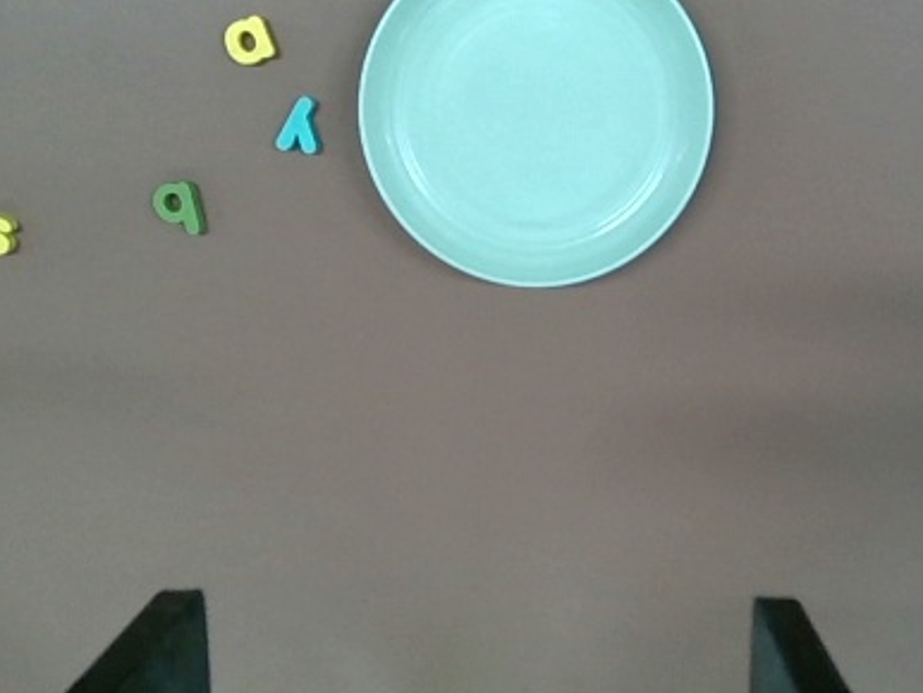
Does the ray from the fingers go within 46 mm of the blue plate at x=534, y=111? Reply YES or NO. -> NO
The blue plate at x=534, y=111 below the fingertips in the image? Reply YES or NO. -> NO
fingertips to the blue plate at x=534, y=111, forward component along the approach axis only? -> 0.392 m
